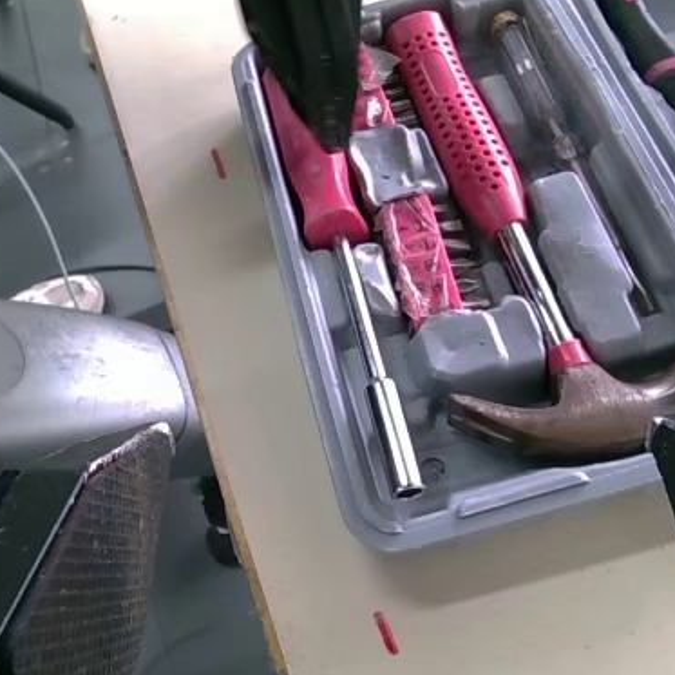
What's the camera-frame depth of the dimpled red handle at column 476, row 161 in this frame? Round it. ~23 centimeters
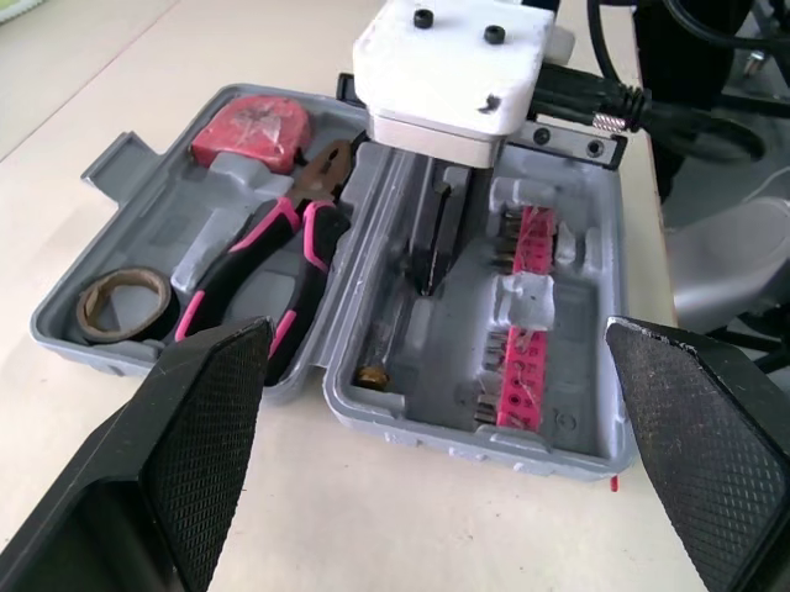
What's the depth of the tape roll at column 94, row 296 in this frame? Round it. ~22 centimeters
